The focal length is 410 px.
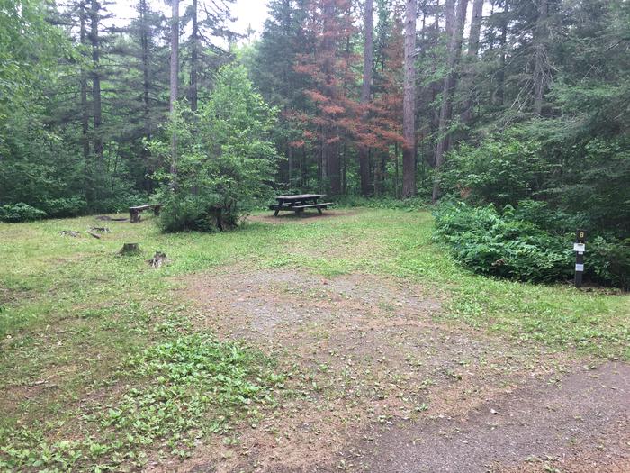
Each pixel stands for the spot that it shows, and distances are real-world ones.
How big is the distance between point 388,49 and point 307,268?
17.0 metres

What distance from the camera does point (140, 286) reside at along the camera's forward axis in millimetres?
5957

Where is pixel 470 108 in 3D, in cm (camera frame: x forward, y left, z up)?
(1556, -595, 490)

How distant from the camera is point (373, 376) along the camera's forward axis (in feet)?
11.5

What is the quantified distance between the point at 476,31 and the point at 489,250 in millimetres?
11068

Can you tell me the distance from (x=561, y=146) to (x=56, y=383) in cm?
788

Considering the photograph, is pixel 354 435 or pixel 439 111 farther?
pixel 439 111

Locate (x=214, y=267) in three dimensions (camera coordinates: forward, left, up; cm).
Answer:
(724, 179, -55)

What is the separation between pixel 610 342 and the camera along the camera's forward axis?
414 centimetres

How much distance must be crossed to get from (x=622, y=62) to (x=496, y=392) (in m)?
8.38

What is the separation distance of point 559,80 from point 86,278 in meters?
10.6

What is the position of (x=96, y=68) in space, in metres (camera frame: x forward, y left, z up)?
(17.75, 9.54, 7.35)

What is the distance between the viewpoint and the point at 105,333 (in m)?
4.24

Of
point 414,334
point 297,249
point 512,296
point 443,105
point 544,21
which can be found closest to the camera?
point 414,334

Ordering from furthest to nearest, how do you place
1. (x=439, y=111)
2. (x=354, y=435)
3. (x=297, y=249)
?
(x=439, y=111) → (x=297, y=249) → (x=354, y=435)

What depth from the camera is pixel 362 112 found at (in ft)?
61.0

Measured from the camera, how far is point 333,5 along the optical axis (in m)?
19.0

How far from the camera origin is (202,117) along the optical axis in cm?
1126

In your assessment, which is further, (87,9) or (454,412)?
(87,9)

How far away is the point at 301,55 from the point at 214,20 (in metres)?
4.26

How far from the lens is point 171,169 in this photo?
11906mm

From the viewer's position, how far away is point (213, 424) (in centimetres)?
278
